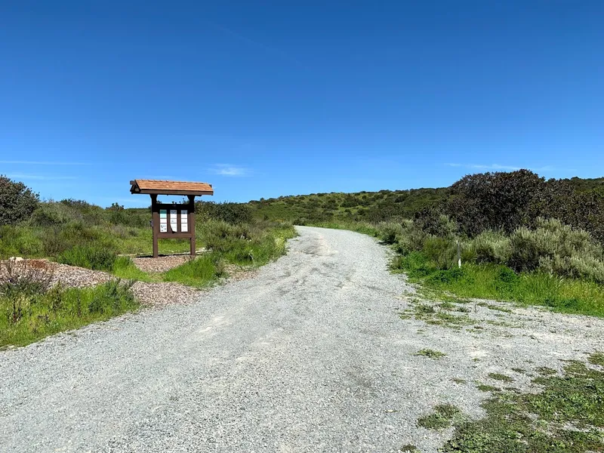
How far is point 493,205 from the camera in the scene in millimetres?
16984

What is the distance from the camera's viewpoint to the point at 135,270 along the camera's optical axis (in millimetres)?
12281

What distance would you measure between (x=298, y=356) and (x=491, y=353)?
8.52 ft

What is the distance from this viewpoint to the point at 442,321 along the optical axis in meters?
7.68

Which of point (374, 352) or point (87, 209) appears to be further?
point (87, 209)

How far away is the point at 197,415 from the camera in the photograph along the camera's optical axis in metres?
3.86

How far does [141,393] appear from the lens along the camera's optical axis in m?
4.37

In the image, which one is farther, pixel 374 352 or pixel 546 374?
pixel 374 352

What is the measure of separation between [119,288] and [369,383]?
6.21 meters

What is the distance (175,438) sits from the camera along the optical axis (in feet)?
11.4

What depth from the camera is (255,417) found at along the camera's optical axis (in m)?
3.84

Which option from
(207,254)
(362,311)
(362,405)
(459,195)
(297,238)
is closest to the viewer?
(362,405)

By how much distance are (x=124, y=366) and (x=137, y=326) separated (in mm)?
2106

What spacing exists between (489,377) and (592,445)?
1.51 m

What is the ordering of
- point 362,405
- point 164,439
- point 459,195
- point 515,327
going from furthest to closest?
point 459,195, point 515,327, point 362,405, point 164,439

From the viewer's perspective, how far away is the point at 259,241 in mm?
19156

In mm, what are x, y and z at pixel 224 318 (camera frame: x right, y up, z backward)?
(-1417, -1694, -7766)

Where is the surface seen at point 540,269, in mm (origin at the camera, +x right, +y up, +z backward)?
(6564, -1192, -11648)

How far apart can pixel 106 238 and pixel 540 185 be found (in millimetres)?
17563

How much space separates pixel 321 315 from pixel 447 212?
14.0 metres

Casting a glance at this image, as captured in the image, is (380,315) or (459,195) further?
(459,195)

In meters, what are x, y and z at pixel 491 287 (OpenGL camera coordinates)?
(4.83, -1.55, -10.82)

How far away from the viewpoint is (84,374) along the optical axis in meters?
4.95
